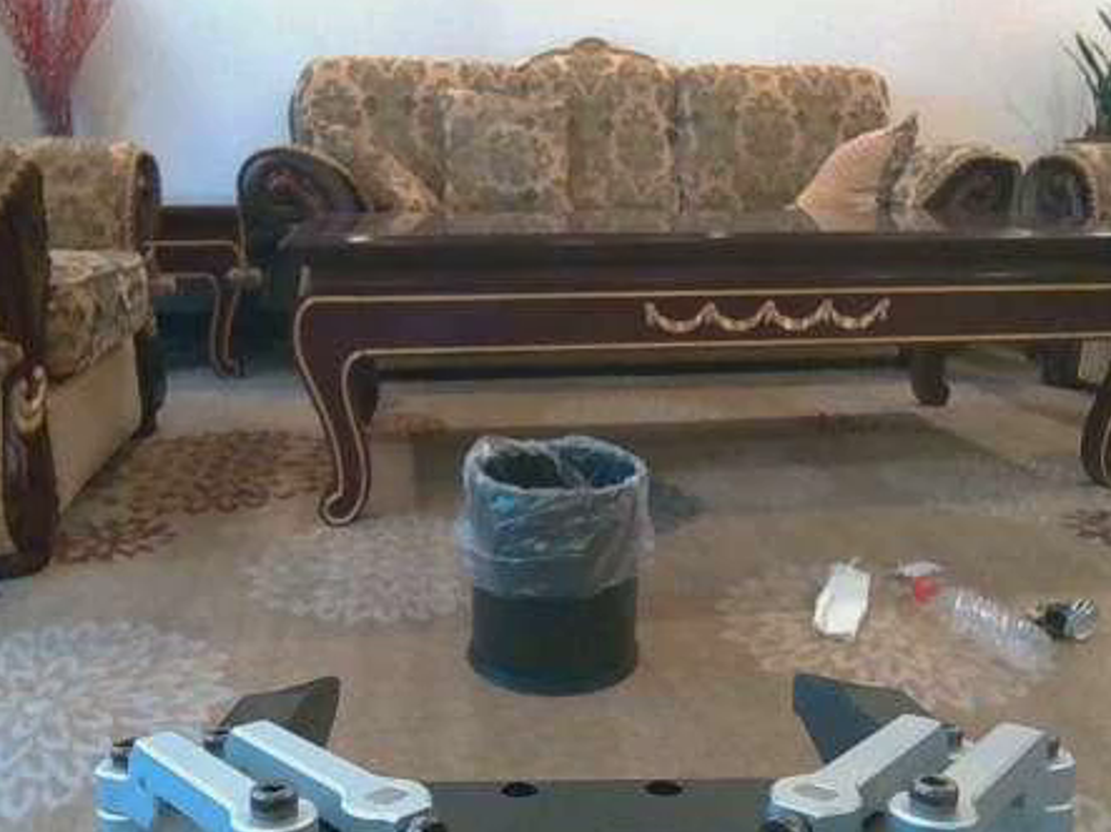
less depth (the trash located at <846, 595> vs the crinkled liner located at <555, 525>)	the crinkled liner
Distance (the crinkled liner located at <555, 525>, the trash located at <846, 595>)	2 ft
